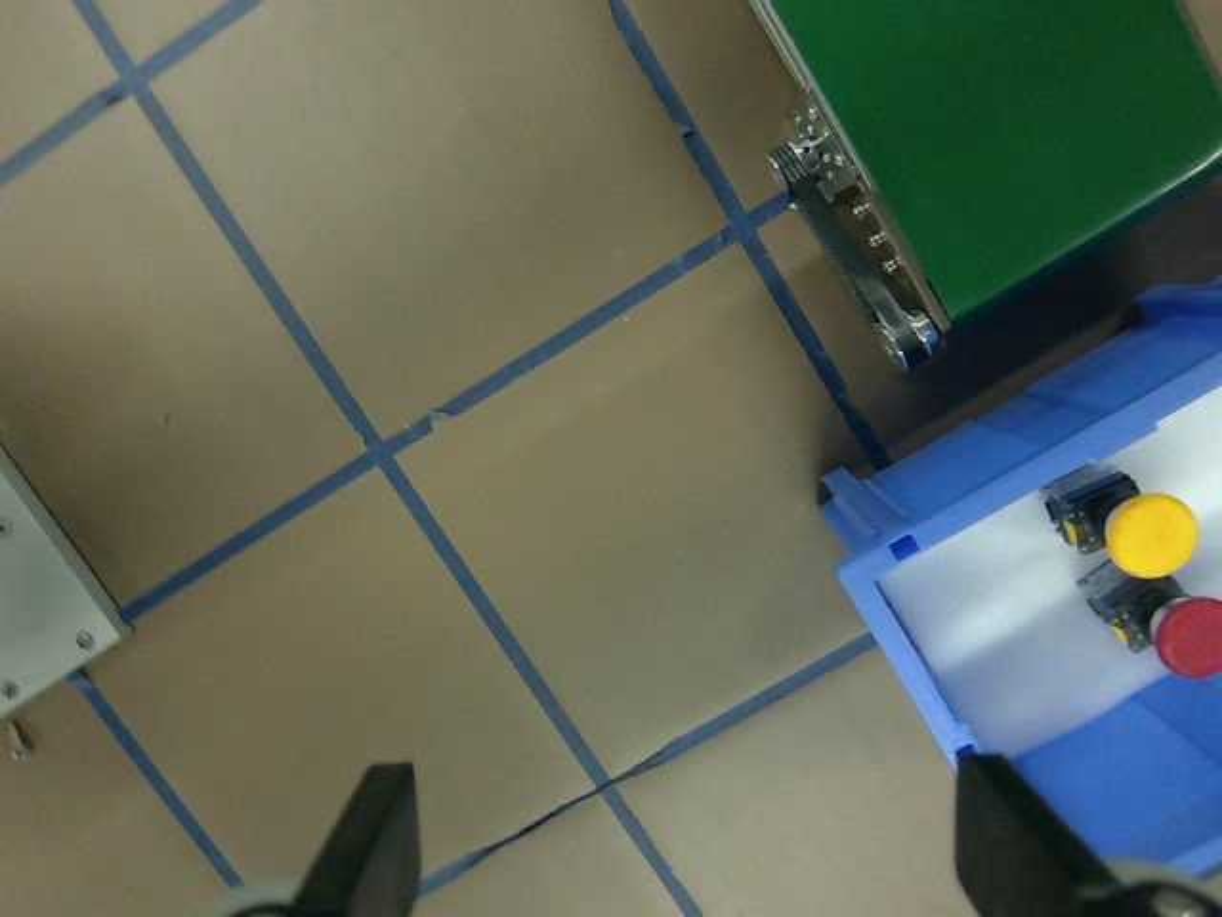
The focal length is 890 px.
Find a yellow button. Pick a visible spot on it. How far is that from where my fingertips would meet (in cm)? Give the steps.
Where the fingertips would meet: at (680, 778), depth ≈ 16.0 cm
Yellow button: at (1152, 533), depth ≈ 38.8 cm
Ahead = object depth − fingertip depth = 38.8 − 16.0 = 22.8 cm
Right of the fingertips ≈ 22.3 cm
Down from the fingertips ≈ -2.5 cm
Total distance = √(ahead² + right² + down²) = √(22.8² + 22.3² + (-2.5)²) = 32.0 cm
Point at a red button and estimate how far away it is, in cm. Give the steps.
Pixel: (1188, 635)
Edges: (1187, 598), (1187, 677)
Span in pixels = 677 − 598 = 79 px
Actual span ≈ 3.6 cm
Depth = focal length × actual span / span in pixels = 890 × 3.6 / 79 = 40.6 cm
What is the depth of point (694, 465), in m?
0.500
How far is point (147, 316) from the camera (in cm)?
50.1
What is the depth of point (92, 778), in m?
0.552
